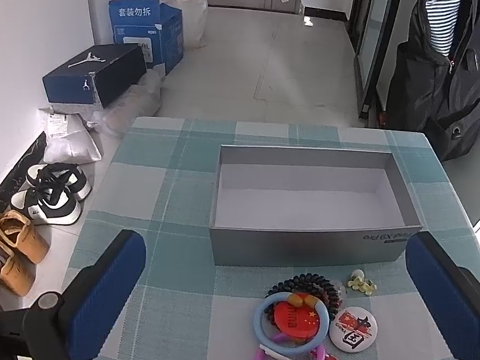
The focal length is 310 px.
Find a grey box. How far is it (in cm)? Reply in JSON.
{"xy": [287, 206], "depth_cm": 31.7}
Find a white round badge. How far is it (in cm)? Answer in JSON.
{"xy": [353, 331], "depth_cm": 21.6}
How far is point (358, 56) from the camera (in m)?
1.557
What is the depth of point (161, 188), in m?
0.318
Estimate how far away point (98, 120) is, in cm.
91.3
